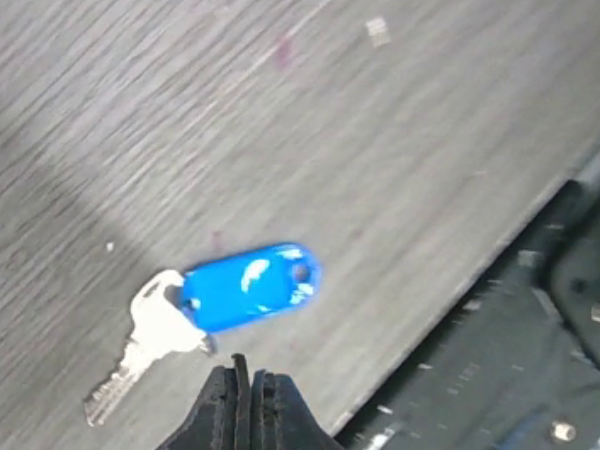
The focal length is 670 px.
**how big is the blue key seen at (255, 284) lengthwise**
48mm.

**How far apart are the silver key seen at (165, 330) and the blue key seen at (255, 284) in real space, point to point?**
32mm.

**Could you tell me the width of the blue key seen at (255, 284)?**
22mm.

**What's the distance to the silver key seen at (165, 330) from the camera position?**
208mm.

